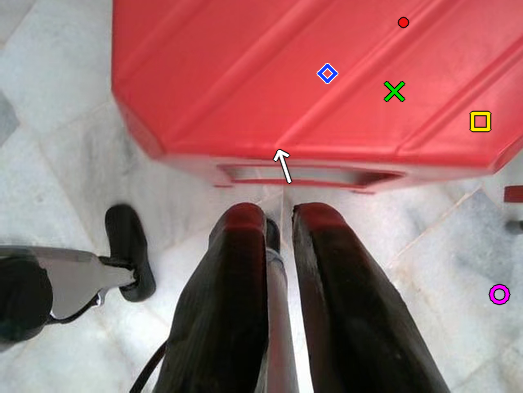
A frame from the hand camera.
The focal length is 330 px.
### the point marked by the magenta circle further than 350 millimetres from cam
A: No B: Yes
B

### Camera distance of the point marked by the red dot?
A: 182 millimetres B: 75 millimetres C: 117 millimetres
A

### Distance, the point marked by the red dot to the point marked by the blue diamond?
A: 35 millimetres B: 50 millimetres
B

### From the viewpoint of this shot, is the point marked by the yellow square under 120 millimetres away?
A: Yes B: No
B

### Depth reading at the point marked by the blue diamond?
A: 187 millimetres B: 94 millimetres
A

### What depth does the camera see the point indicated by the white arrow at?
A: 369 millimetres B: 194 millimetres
B

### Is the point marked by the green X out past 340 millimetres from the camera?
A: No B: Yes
A

